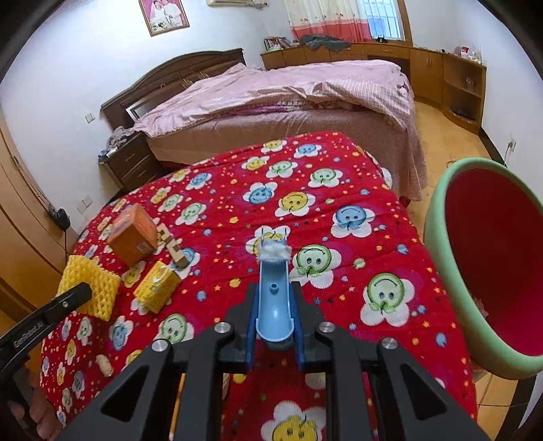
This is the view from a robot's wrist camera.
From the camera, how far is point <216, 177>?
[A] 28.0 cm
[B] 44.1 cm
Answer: [A]
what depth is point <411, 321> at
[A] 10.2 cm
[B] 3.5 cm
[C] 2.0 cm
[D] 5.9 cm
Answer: [A]
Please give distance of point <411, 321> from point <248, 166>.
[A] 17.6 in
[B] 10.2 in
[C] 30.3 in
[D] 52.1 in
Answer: [B]
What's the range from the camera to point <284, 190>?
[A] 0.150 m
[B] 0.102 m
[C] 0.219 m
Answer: [C]
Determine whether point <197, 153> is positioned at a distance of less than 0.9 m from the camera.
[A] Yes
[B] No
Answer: [B]
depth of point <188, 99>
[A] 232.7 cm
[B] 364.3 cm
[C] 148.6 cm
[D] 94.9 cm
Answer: [C]
